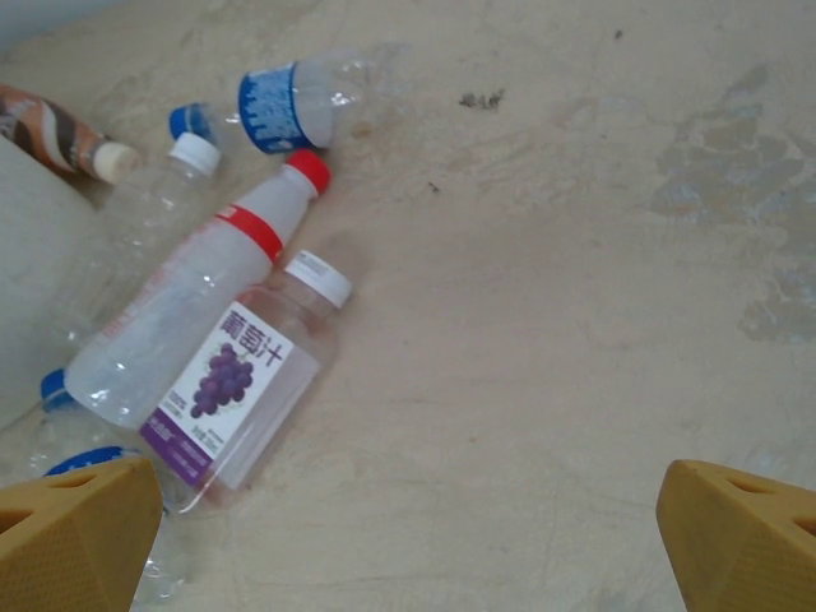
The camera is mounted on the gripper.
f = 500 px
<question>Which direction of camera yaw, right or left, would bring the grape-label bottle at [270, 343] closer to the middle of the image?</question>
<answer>left</answer>
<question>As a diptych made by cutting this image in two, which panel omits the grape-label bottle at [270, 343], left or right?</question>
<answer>right</answer>
